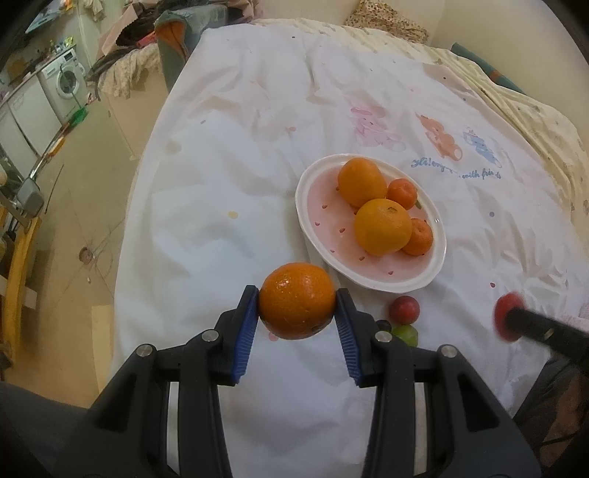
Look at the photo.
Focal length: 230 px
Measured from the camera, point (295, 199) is 237 mm away.
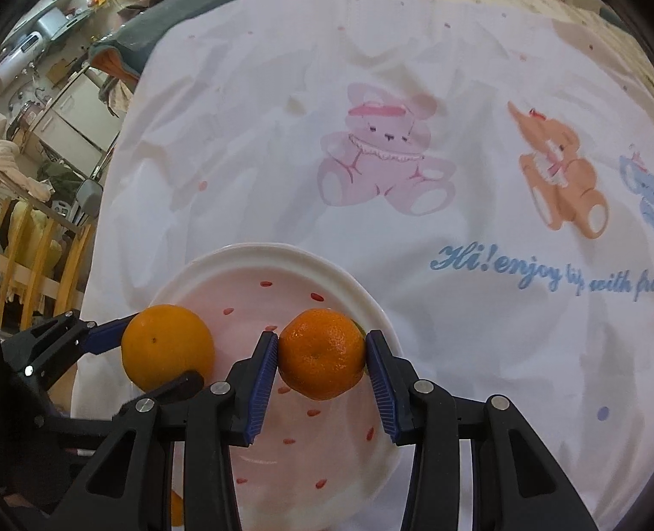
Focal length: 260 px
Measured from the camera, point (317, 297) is 166 mm away.
